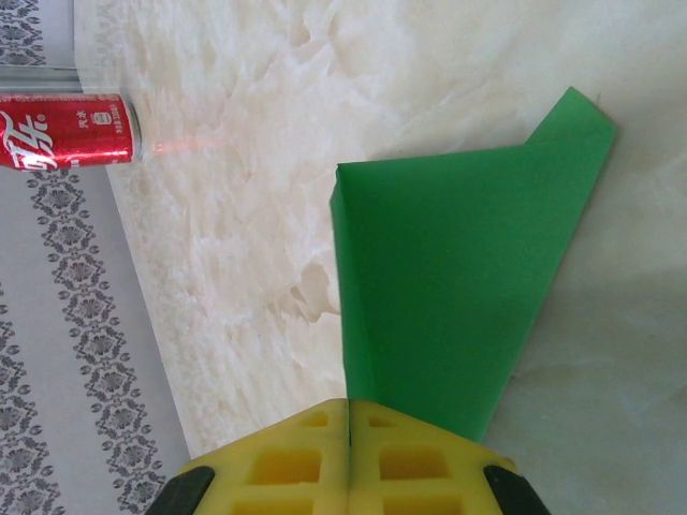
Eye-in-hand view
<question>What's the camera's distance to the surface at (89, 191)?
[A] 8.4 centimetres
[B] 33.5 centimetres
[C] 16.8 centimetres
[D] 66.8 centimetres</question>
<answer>D</answer>
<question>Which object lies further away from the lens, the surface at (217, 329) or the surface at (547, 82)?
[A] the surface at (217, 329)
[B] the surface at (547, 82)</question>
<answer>A</answer>
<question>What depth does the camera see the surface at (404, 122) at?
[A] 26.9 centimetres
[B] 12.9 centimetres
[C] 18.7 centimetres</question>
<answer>B</answer>
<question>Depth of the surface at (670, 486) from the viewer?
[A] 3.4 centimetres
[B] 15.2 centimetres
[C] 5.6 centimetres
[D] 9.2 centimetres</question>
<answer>D</answer>
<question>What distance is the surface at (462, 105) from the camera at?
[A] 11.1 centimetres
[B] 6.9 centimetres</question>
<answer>A</answer>
